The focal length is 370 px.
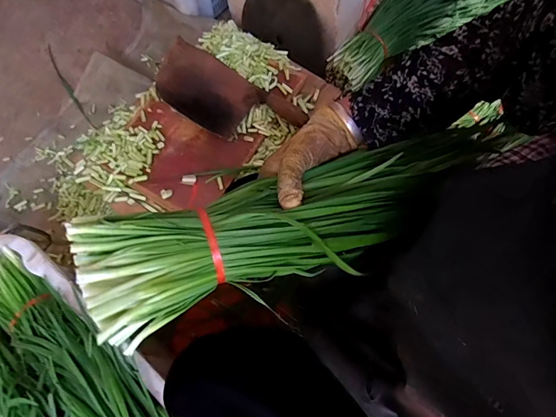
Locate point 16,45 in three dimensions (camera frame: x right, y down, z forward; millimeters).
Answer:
(-839, -522, 1178)

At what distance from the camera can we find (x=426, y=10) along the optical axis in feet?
3.082

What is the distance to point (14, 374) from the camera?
0.505 metres

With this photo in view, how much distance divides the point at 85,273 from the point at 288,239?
176 millimetres

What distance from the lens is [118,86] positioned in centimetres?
108.2

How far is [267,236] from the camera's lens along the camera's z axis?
34.4 cm

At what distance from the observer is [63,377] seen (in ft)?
1.629

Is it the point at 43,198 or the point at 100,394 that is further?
the point at 43,198

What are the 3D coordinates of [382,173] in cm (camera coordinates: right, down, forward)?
(10.7, -3.6, 37.7)

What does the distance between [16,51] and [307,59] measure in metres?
0.939

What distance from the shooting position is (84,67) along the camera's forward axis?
3.709 feet

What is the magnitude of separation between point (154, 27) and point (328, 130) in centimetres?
97.7

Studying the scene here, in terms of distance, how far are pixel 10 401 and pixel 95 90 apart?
903mm

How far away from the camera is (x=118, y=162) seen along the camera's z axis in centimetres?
70.0

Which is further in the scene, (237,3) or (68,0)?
(68,0)

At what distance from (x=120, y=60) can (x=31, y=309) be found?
867 millimetres

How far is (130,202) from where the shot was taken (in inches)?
27.11

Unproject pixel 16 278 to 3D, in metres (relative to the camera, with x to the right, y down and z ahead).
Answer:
(-0.418, 0.112, 0.587)

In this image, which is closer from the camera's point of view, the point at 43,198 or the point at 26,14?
the point at 43,198

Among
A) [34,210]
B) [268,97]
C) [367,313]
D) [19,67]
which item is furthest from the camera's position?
[19,67]

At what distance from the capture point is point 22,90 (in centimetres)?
114.0

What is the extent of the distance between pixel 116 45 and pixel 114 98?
20.2 cm

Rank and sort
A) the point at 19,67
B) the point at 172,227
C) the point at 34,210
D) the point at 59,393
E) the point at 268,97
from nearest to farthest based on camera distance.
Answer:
the point at 172,227 → the point at 59,393 → the point at 268,97 → the point at 34,210 → the point at 19,67
